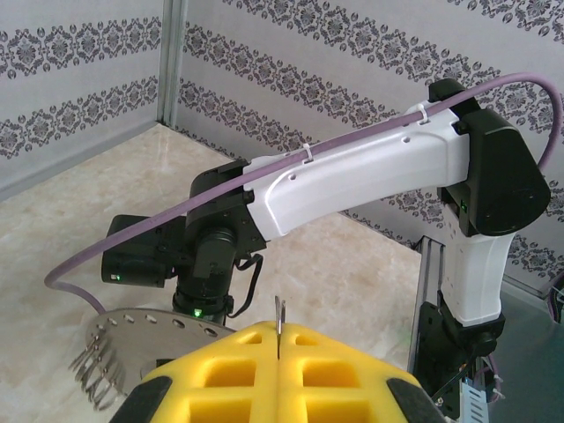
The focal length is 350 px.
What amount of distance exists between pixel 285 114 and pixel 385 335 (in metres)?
0.520

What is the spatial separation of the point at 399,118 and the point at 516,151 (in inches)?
3.61

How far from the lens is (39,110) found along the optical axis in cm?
60.7

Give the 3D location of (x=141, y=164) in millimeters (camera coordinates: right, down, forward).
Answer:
(-288, -107, 740)

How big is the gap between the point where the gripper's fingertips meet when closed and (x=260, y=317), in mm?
463

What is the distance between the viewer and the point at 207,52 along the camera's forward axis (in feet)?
2.655

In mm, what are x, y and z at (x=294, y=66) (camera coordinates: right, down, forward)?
(40, -319, 745)

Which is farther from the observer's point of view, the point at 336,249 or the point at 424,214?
the point at 424,214

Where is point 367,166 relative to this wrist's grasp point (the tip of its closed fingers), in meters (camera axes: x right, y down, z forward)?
(0.074, -0.073, 0.190)

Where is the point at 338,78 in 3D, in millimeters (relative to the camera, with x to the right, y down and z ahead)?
(131, -283, 722)

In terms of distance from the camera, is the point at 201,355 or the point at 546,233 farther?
the point at 546,233

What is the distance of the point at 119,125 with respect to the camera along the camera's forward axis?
31.91 inches

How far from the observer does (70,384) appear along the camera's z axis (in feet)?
1.314

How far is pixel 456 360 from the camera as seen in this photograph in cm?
51.4

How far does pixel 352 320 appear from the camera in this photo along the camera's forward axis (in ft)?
1.908

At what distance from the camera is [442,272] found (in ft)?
2.434

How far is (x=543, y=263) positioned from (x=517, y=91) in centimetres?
37.8

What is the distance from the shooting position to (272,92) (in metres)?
0.796

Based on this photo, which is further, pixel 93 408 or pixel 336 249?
pixel 336 249

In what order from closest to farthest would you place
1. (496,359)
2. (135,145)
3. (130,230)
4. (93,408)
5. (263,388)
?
(263,388)
(130,230)
(93,408)
(496,359)
(135,145)

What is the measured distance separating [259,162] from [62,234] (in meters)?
0.411

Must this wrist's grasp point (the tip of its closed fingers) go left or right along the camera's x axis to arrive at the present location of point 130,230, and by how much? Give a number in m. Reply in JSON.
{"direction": "left", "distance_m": 0.131}

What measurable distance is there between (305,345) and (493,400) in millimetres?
623

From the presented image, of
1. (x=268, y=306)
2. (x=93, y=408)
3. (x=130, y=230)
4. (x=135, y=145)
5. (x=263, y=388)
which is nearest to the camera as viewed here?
(x=263, y=388)

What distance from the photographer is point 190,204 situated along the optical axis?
11.90 inches

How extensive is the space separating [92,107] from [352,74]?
0.540 meters

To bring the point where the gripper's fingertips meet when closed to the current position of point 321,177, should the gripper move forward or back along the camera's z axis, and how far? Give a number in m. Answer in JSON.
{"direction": "forward", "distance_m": 0.194}
